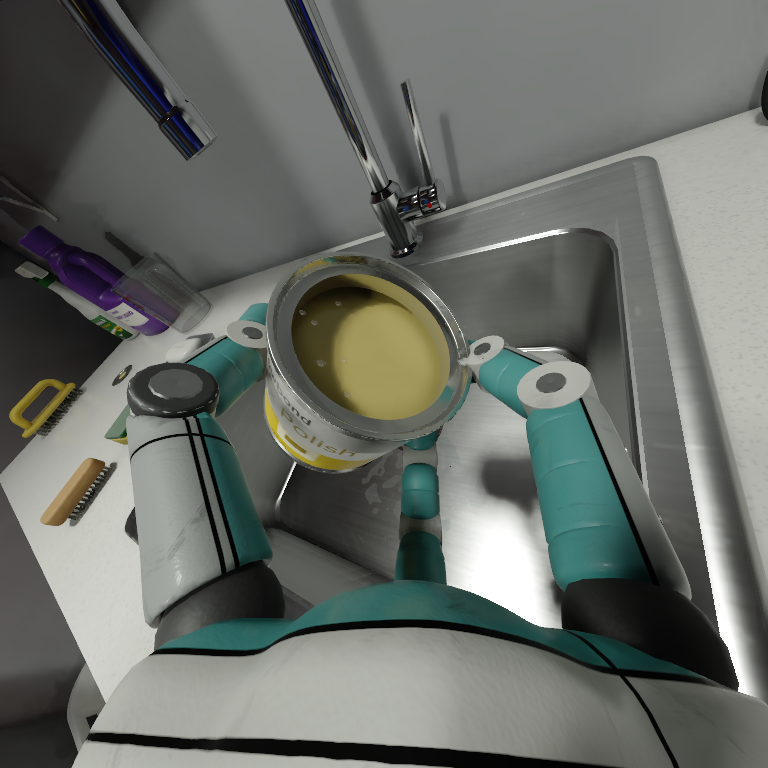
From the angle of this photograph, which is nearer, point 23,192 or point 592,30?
point 592,30

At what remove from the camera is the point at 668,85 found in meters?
0.26

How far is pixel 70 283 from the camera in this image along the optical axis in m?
0.65

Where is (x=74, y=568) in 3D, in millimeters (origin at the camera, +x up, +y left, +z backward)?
(-233, 391, -353)

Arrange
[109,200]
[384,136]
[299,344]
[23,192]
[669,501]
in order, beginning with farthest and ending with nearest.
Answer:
[23,192]
[109,200]
[384,136]
[669,501]
[299,344]

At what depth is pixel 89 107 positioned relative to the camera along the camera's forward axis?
451 millimetres

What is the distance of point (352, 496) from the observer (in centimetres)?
42.2

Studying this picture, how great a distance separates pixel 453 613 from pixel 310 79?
1.662 feet

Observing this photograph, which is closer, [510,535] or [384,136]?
[510,535]

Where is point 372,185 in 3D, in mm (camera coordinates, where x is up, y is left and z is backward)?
(241, 14, -340)

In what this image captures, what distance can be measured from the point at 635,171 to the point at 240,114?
0.49 metres

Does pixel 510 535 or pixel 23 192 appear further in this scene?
pixel 23 192

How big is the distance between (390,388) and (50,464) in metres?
0.89

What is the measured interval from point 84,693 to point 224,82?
194.2cm

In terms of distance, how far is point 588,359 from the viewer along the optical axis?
1.110ft

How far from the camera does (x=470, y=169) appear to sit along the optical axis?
1.199 feet

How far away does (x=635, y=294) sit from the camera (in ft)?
0.69

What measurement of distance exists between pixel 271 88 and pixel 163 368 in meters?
0.48

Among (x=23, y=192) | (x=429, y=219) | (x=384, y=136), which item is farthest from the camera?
(x=23, y=192)

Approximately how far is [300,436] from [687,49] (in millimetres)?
450

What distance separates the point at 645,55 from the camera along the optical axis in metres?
0.25

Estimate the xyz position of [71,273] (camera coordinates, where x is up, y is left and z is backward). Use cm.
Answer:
(25.3, 71.6, -64.1)

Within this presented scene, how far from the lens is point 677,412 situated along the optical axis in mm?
161
